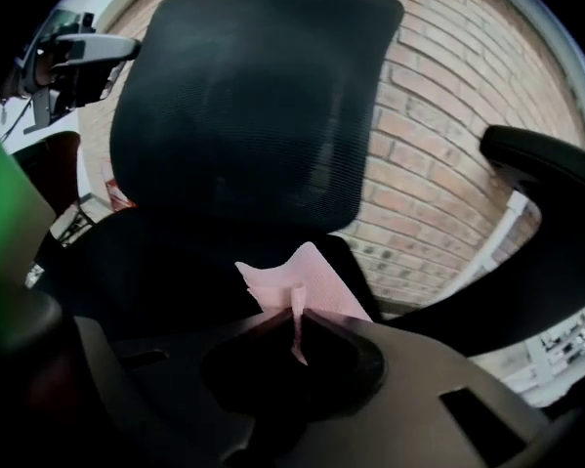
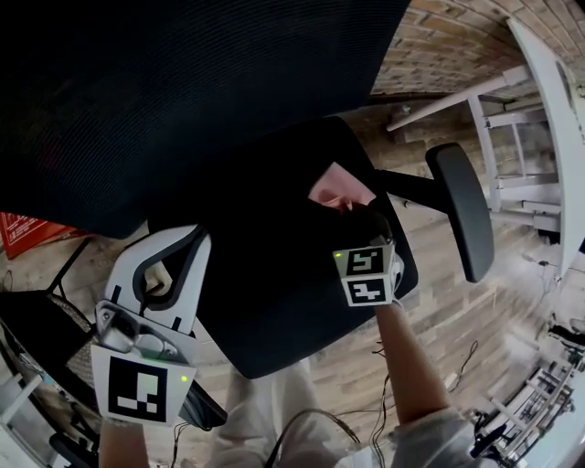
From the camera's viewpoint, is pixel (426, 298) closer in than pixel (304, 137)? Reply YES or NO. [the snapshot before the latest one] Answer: NO.
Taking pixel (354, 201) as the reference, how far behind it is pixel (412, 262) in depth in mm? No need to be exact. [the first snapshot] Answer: 244 mm.
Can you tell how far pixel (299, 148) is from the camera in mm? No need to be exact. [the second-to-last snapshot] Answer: 190 mm.
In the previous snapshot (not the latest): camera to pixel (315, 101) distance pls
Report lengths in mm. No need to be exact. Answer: 164 mm.
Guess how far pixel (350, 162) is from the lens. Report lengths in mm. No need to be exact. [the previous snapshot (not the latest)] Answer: 192 mm.
